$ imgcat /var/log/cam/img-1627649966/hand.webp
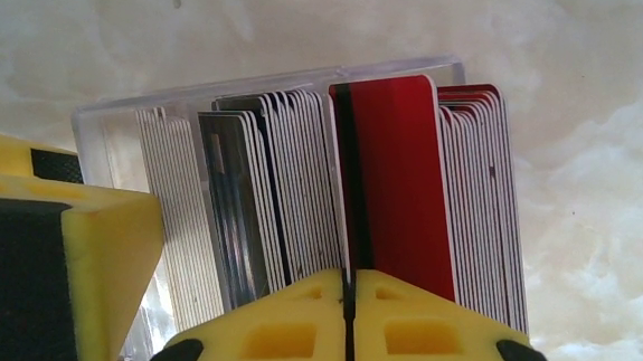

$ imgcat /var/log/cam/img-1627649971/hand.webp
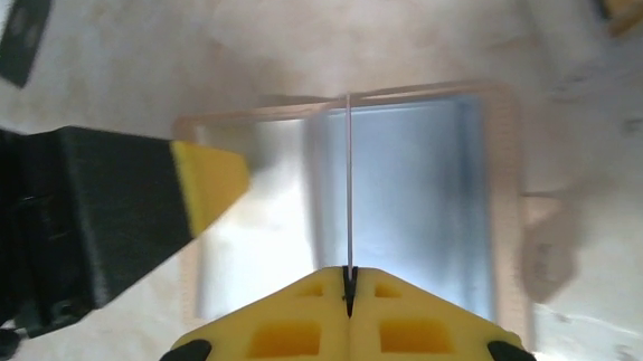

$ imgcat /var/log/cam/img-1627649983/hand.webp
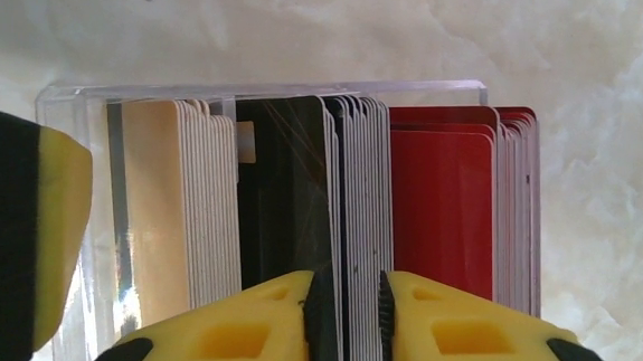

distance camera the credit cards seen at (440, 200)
10.0 cm
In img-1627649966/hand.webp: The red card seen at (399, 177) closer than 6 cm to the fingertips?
yep
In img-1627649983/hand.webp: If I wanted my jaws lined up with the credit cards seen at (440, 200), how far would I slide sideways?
right 2.0 cm
